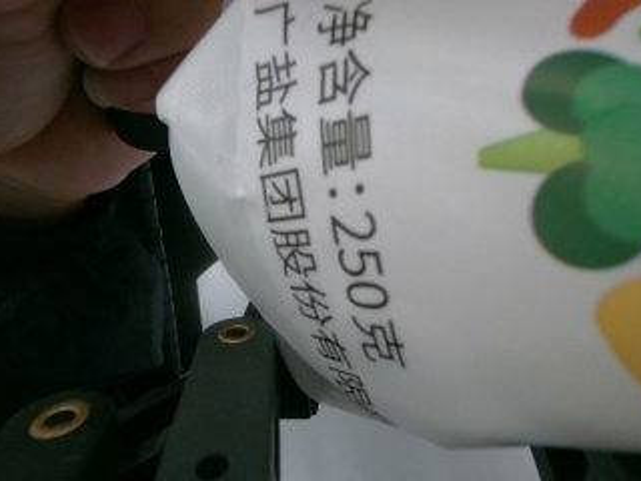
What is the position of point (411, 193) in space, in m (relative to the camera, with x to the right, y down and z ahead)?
(0.011, -0.006, 0.052)

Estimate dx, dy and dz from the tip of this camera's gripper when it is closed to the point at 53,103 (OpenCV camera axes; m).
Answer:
(-0.087, -0.043, 0.008)

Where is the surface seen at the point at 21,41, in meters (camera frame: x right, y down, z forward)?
(-0.063, -0.042, 0.095)

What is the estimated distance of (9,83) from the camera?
0.105 meters

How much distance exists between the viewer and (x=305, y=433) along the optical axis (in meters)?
0.225

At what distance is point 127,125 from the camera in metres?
0.138

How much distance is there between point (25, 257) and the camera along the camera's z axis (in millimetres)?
165

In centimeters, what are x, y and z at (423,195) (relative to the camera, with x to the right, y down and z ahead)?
(1.2, -0.5, 5.1)

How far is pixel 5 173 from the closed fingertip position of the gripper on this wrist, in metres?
0.116

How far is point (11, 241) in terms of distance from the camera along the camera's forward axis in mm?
161

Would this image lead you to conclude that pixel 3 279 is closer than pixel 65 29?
No

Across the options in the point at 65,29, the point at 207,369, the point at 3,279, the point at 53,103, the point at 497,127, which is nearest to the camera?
the point at 497,127

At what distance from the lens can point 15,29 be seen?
0.092 m

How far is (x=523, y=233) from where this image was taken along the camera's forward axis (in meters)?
0.047

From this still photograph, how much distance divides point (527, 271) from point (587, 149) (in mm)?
14

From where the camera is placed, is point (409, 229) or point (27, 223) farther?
point (27, 223)

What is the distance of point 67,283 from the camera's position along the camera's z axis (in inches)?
6.83

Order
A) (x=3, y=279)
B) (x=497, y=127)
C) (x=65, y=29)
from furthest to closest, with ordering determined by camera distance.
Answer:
(x=3, y=279) > (x=65, y=29) > (x=497, y=127)

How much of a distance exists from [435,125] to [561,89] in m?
0.014

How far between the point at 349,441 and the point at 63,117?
17.6 cm

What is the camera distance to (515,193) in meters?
0.046

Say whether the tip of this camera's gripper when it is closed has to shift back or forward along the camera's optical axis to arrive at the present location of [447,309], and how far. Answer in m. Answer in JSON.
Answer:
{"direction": "back", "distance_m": 0.058}

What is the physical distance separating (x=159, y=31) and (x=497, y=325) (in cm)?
9.9

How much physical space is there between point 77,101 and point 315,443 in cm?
17.9

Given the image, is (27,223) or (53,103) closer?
(53,103)

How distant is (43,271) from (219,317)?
0.639 feet
